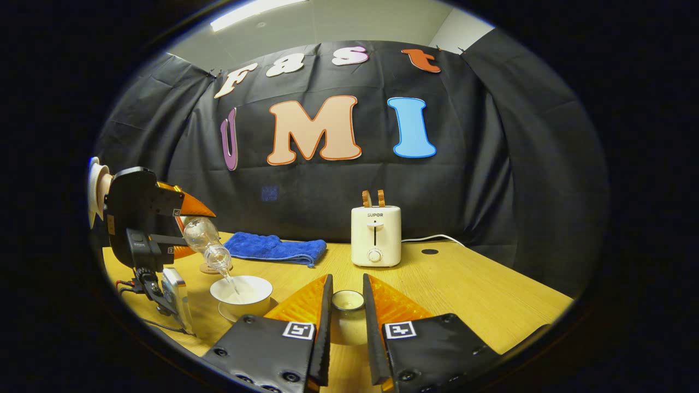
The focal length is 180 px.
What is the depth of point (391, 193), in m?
0.64
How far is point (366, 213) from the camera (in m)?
0.42
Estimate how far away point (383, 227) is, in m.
0.41
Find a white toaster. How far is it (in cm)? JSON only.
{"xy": [374, 220], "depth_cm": 41.0}
